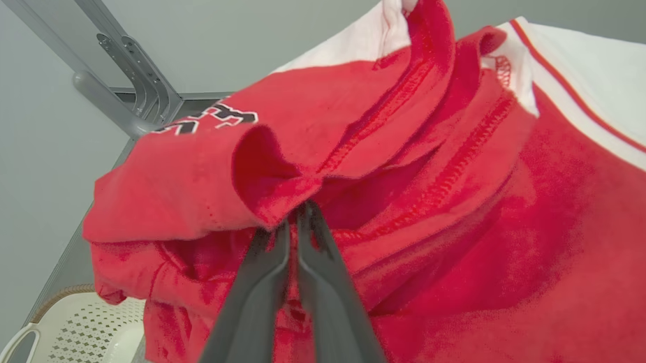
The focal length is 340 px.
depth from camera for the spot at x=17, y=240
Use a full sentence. In this image, the depth of the spot at x=17, y=240 is roughly 19.4 inches.
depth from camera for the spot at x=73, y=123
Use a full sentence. In this image, the depth of the spot at x=73, y=123 is roughly 22.4 inches.
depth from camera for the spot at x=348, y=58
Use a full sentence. In this image, the depth of the spot at x=348, y=58 is roughly 6.3 inches.
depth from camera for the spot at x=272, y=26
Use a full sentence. In this image, the depth of the spot at x=272, y=26 is roughly 21.9 inches.
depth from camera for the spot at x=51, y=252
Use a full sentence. In this image, the depth of the spot at x=51, y=252 is roughly 21.6 inches.
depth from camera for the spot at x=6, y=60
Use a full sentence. In this image, the depth of the spot at x=6, y=60 is roughly 18.0 inches.
